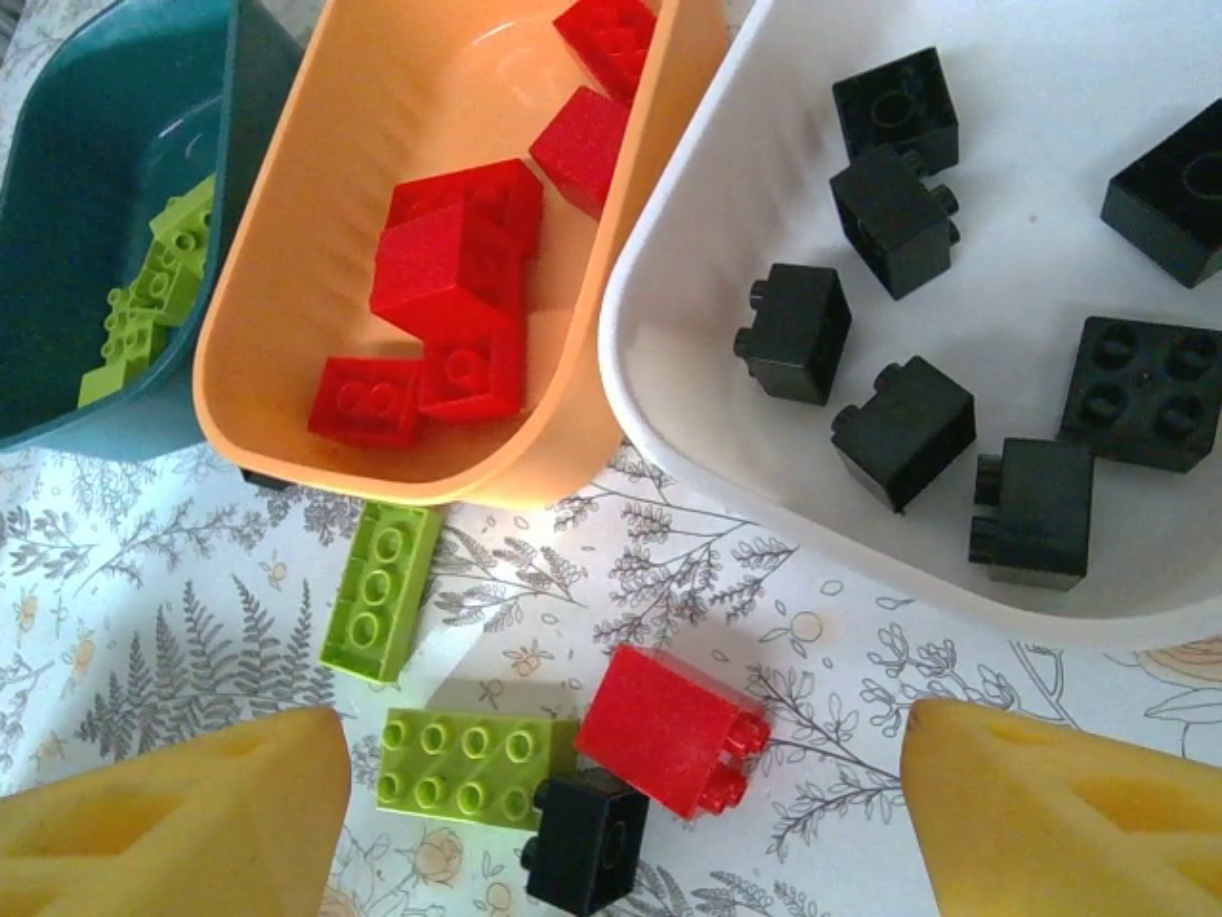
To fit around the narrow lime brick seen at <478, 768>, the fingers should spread 0.03 m.
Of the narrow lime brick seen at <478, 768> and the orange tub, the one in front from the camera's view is the narrow lime brick.
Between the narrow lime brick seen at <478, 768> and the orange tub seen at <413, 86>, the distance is 0.29 m.
